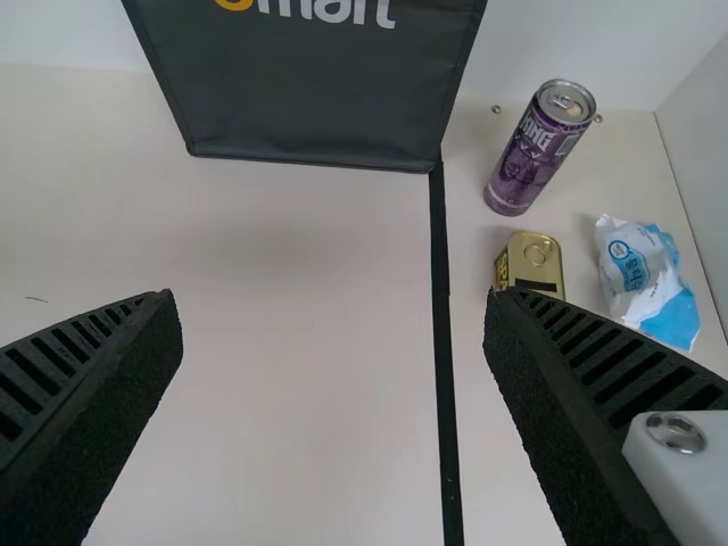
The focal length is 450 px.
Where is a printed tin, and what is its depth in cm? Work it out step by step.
Pixel: (531, 263)
Opposite edges: (496, 258), (562, 268)
Span in pixels = √((562 − 496)² + (268 − 258)²) = 67 px
Real span ≈ 6.4 cm
Distance from the camera = focal length × real span ÷ span in pixels = 450 × 6.4 ÷ 67 = 43.0 cm
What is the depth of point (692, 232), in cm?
53.6
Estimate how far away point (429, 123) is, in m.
0.47
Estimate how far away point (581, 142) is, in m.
0.58
